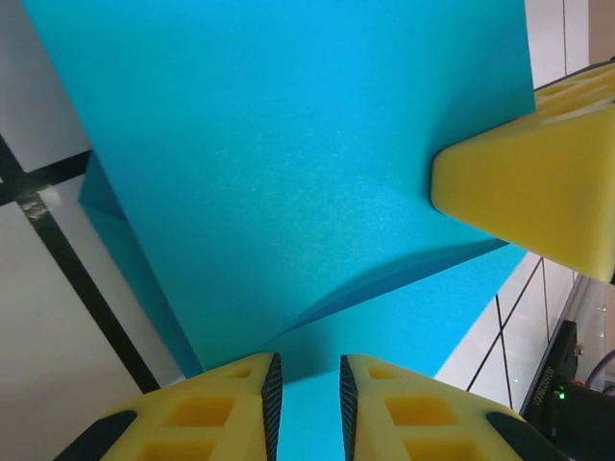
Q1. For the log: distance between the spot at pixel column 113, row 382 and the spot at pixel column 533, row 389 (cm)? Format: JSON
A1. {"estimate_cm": 36.6}

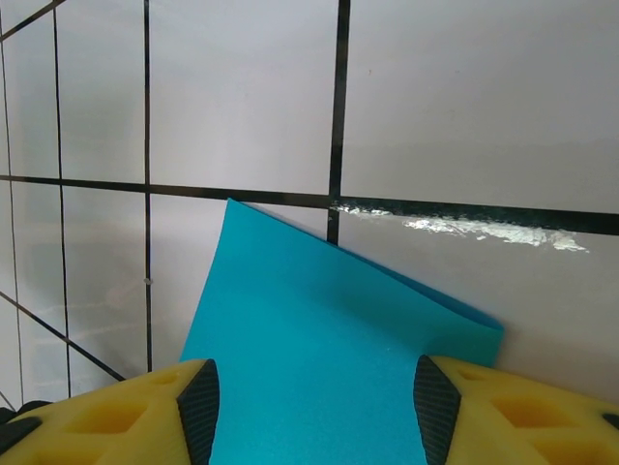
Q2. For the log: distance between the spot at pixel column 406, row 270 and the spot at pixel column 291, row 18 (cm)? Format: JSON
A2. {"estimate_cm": 8.0}

